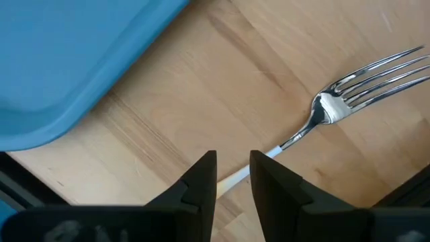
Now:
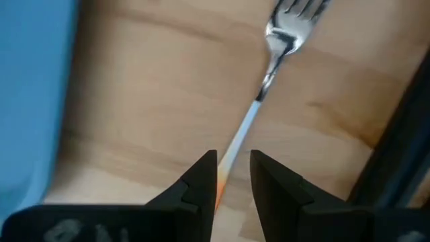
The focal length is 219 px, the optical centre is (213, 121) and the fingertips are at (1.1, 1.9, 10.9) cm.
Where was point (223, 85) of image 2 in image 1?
[260, 121]
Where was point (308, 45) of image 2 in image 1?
[339, 125]
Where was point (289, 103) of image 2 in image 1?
[301, 161]
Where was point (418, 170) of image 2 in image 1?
out of view
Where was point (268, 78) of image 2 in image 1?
[296, 134]
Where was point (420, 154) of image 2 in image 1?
out of view
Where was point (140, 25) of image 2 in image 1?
[221, 37]
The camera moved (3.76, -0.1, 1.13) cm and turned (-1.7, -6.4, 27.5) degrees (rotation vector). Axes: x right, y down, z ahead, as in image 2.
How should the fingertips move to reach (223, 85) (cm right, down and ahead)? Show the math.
Match in image 1: (260, 121)
Lens distortion: small
Without the rotation = (260, 121) rotated by (1.7, 6.4, -27.5) degrees = (278, 86)
Parallax in x = 278 - 223 = 55 px
Pixels from centre = 278 - 213 = 65 px
Depth = (focal length * move right - pixels from centre * move ahead) / parallax = (219 * 3.76 - 65 * 1.13) / 55 = (823.44 - 73.45) / 55 = 749.99 / 55 = 13.6 cm
Right of the camera = (x - centre x) * depth / focal length = (223 - 213) * 13.6 / 219 = 0.6 cm
Down from the camera = (y - centre y) * depth / focal length = (85 - 121) * 13.6 / 219 = -2.2 cm
From the fingertips = (right, down, depth) - fingertips = (0.6, -2.2, 13.6) - (1.1, 1.9, 10.9) = (-0.5, -4.1, 2.7) cm
Would closing now pinch that exact spot? no
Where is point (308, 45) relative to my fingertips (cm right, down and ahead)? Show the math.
Match in image 1: (339, 125)
Lens distortion: small
Without the rotation = (339, 125) rotated by (1.7, 6.4, -27.5) degrees = (358, 50)
Parallax in x = 358 - 308 = 50 px
Pixels from centre = 358 - 213 = 145 px
Depth = (focal length * move right - pixels from centre * move ahead) / parallax = (219 * 3.76 - 145 * 1.13) / 50 = (823.44 - 163.85) / 50 = 659.59 / 50 = 13.2 cm
Right of the camera = (x - centre x) * depth / focal length = (308 - 213) * 13.2 / 219 = 5.7 cm
Down from the camera = (y - centre y) * depth / focal length = (45 - 121) * 13.2 / 219 = -4.6 cm
From the fingertips = (right, down, depth) - fingertips = (5.7, -4.6, 13.2) - (1.1, 1.9, 10.9) = (4.6, -6.5, 2.3) cm
Would closing now pinch that exact spot? no
